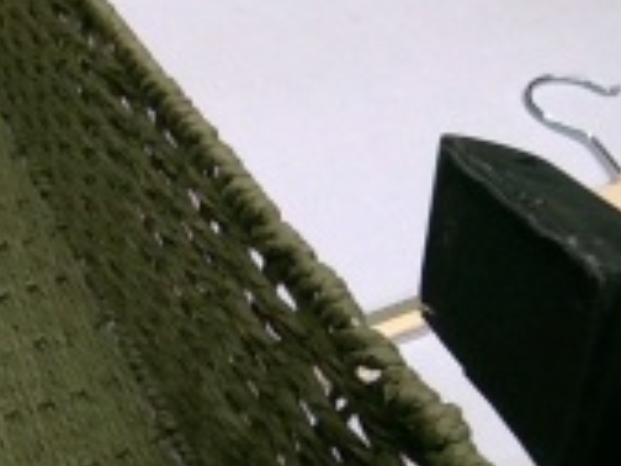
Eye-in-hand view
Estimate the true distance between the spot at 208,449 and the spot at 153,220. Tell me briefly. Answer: Going straight from the spot at 208,449 to the spot at 153,220 covers 6.7 centimetres.
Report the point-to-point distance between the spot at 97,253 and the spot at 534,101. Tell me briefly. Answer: Between the spot at 97,253 and the spot at 534,101, the distance is 25.0 centimetres.
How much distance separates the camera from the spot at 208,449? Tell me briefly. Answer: The spot at 208,449 has a depth from the camera of 22.7 centimetres.
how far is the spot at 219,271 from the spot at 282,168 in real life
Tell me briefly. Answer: distance from the spot at 282,168 to the spot at 219,271 is roughly 17.6 centimetres
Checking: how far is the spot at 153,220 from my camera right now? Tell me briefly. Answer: Looking through the camera, the spot at 153,220 is about 21.8 centimetres away.
